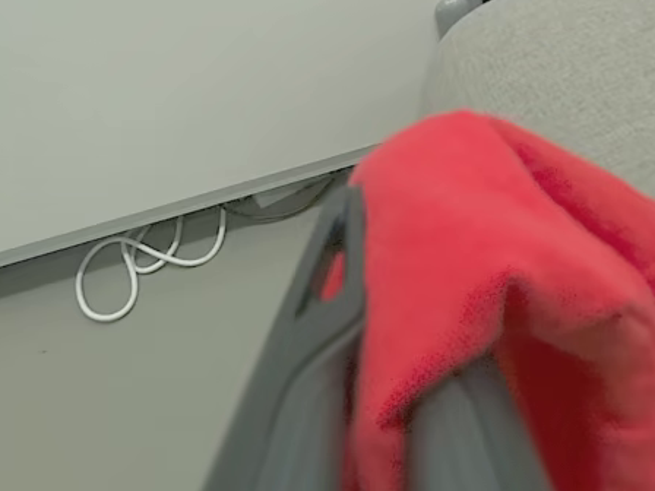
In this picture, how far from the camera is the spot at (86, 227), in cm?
90.4 centimeters
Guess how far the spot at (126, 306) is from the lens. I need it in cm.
89.9 centimeters
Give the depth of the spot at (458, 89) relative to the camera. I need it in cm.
43.9 centimeters
